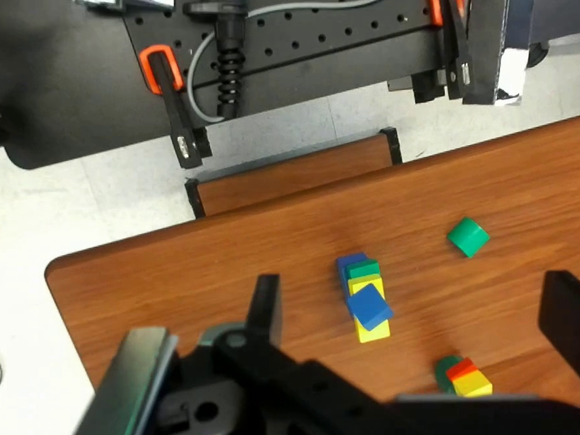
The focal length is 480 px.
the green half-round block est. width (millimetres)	37
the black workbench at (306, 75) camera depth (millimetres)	460
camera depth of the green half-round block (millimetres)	505
